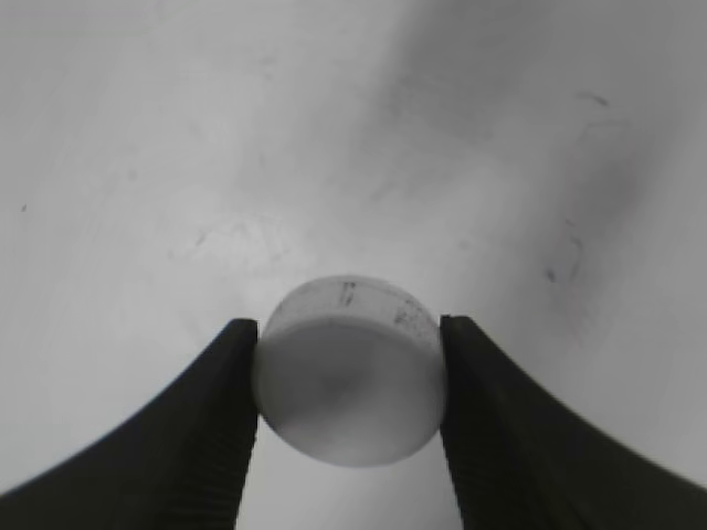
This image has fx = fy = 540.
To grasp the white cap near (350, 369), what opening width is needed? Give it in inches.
1.4 in.
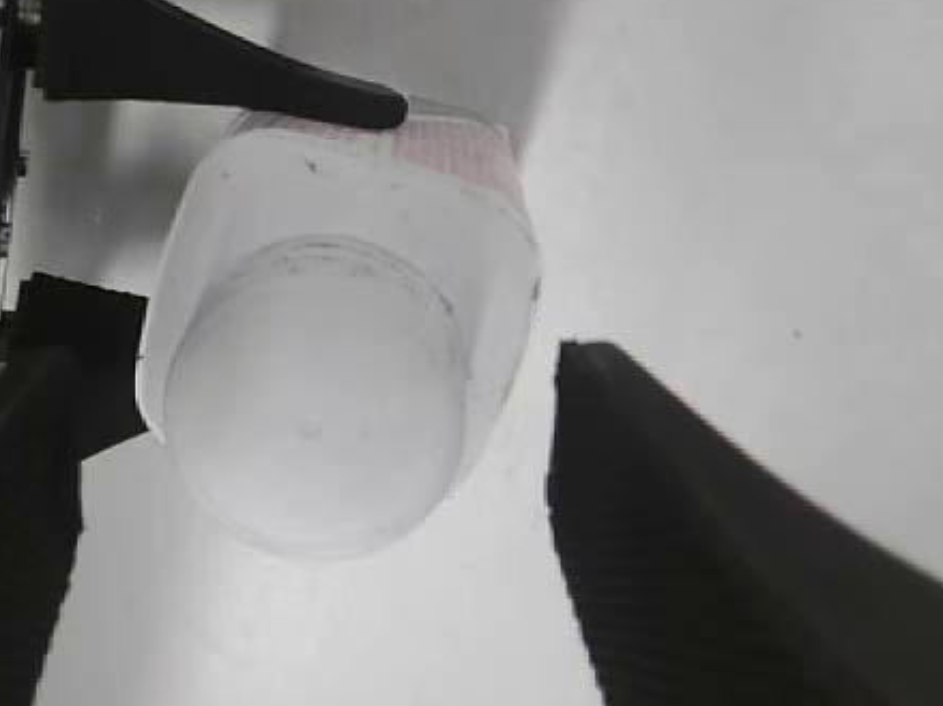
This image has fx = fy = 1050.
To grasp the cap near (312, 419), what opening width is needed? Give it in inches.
1.5 in.
